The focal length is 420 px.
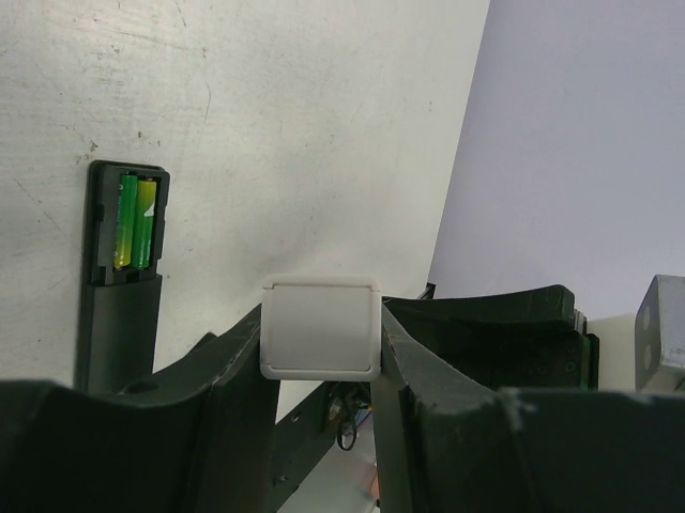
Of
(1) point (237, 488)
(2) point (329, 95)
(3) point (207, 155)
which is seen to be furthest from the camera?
(2) point (329, 95)

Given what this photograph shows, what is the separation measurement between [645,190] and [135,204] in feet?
2.314

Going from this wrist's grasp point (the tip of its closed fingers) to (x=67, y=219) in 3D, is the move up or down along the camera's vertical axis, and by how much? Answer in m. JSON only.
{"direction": "up", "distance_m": 0.035}

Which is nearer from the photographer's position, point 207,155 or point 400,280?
point 207,155

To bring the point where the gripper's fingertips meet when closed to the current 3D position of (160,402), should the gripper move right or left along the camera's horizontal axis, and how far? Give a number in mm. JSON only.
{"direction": "left", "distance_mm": 20}

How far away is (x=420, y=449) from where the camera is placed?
52 millimetres

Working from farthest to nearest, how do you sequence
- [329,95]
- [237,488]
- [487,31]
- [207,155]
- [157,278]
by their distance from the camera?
1. [487,31]
2. [329,95]
3. [207,155]
4. [157,278]
5. [237,488]

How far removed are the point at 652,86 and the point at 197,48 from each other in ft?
2.151

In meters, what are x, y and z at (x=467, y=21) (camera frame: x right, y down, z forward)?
(0.173, -0.326, 0.567)

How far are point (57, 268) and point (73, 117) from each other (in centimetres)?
6.5

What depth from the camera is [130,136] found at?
192mm

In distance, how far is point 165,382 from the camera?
7.7 centimetres

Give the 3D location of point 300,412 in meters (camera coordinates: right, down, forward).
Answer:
(-0.043, 0.162, 0.452)

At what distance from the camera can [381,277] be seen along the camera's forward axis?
0.558 m

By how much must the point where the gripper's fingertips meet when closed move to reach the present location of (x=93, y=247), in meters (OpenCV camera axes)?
(-0.105, -0.023, 0.036)

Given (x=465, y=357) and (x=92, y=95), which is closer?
(x=92, y=95)

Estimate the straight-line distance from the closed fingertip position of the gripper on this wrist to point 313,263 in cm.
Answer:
23.4

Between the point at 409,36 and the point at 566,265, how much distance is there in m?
0.480

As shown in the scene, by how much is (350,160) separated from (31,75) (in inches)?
10.54

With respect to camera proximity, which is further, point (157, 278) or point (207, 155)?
point (207, 155)

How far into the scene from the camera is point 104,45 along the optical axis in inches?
6.74

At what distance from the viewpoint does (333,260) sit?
0.417 metres

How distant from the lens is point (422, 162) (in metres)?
0.566

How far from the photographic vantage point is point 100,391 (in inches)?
8.07

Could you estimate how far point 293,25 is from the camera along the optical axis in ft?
0.878

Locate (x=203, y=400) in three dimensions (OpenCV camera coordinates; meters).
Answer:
(-0.022, 0.022, 0.067)

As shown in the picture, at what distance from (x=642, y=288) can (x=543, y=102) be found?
33.4cm
